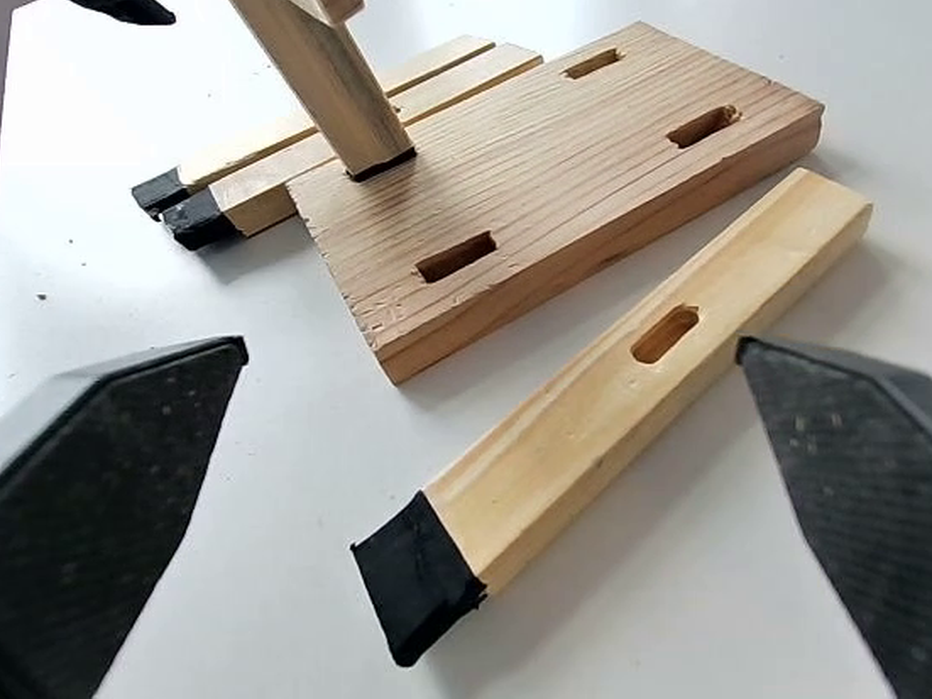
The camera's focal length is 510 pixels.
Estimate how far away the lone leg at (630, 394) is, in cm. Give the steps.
Actual size ≈ 22.2 cm
Endpoints: (375, 612), (861, 198)
Apparent size = √((861 - 375)² + (612 - 198)²) = 638 px
Depth = focal length × actual size / apparent size = 510 × 22.2 / 638 = 17.7 cm
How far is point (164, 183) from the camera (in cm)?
28.7
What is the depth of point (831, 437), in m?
0.069
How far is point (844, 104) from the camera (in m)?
0.267
